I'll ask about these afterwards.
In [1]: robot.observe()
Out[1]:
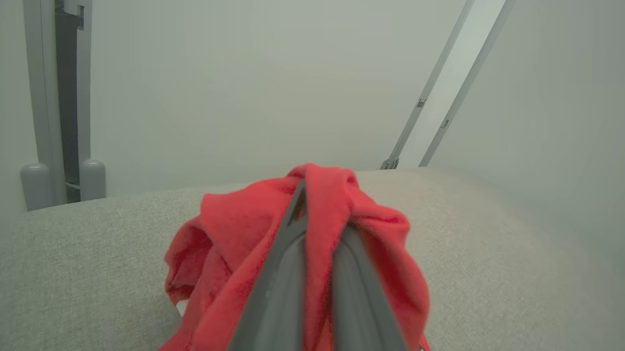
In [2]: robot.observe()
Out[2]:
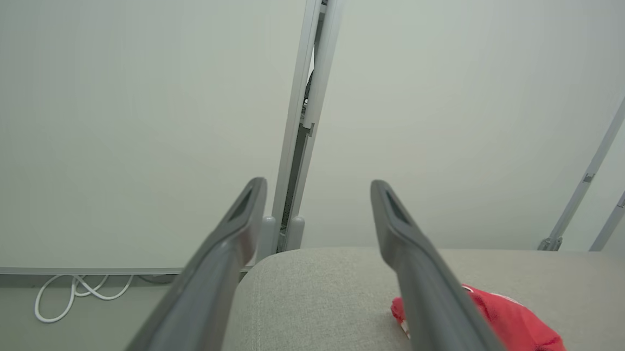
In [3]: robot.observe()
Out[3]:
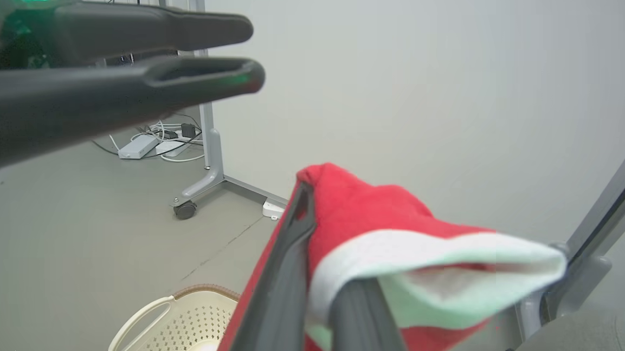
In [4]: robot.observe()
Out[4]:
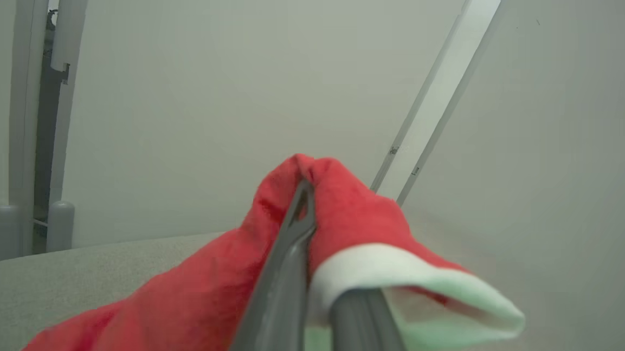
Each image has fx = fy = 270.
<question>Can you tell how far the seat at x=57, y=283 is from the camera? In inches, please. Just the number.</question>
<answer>9.9</answer>
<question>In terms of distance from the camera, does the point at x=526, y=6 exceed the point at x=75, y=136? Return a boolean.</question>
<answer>True</answer>
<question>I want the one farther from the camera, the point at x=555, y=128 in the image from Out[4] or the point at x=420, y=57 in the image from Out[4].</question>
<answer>point at x=420, y=57 in the image from Out[4]</answer>
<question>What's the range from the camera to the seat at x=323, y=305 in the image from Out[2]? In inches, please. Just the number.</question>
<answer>12.4</answer>
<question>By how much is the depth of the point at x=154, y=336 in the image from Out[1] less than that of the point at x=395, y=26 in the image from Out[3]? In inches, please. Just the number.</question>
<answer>13.3</answer>
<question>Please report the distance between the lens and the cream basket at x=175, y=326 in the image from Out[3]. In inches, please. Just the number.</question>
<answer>18.4</answer>
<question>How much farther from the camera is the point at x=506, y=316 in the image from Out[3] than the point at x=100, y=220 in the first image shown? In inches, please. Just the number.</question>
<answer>14.9</answer>
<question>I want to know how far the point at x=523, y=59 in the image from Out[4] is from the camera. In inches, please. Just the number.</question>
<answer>30.1</answer>
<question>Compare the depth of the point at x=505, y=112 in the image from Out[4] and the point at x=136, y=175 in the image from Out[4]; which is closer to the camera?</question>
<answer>point at x=136, y=175 in the image from Out[4]</answer>
